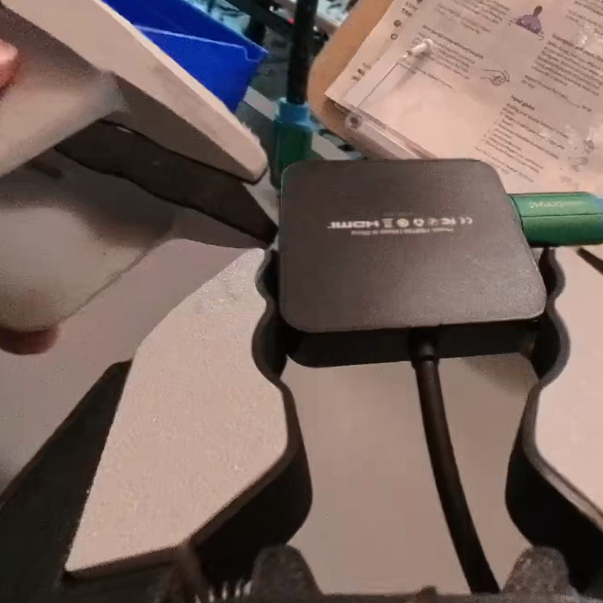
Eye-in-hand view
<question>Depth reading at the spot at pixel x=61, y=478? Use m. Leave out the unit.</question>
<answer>0.079</answer>
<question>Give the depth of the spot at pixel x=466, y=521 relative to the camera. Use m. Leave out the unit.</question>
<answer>0.092</answer>
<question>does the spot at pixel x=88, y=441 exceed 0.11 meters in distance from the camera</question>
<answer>no</answer>
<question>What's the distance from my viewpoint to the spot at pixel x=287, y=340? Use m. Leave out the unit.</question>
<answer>0.111</answer>
